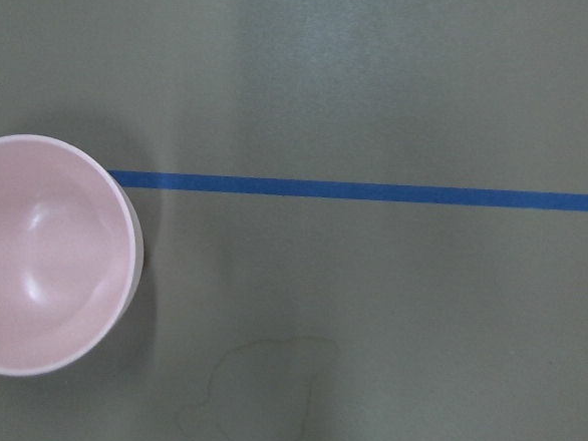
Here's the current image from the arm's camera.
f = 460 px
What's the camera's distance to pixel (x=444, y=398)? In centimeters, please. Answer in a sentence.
The picture puts pixel (x=444, y=398) at a depth of 27.7 centimeters.
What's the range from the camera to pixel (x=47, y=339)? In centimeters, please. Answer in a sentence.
The camera is separated from pixel (x=47, y=339) by 26.1 centimeters.
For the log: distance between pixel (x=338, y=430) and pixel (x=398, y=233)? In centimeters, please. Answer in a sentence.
The real-world distance between pixel (x=338, y=430) and pixel (x=398, y=233) is approximately 12.4 centimeters.
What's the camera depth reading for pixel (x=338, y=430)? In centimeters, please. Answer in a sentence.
Pixel (x=338, y=430) has a depth from the camera of 27.9 centimeters.
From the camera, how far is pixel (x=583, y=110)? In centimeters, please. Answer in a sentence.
From the lens, pixel (x=583, y=110) is about 28.2 centimeters away.
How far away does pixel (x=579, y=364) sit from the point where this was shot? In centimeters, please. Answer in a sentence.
The range from the camera to pixel (x=579, y=364) is 27.5 centimeters.
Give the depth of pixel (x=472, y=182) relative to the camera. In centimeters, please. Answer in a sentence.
By my estimate, pixel (x=472, y=182) is 28.3 centimeters from the camera.
